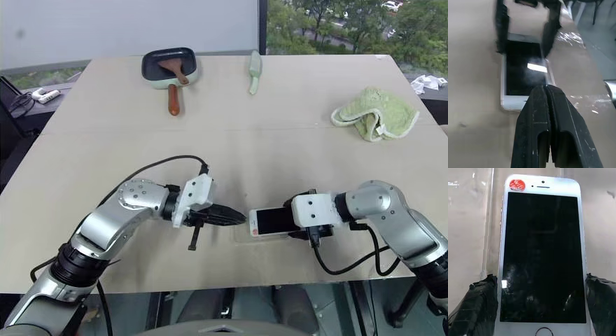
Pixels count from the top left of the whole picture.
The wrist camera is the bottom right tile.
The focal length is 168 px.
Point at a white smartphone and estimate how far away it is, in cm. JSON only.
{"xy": [542, 259], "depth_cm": 10.4}
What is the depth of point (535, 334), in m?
0.092
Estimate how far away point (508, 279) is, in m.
0.100
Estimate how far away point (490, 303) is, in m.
0.081
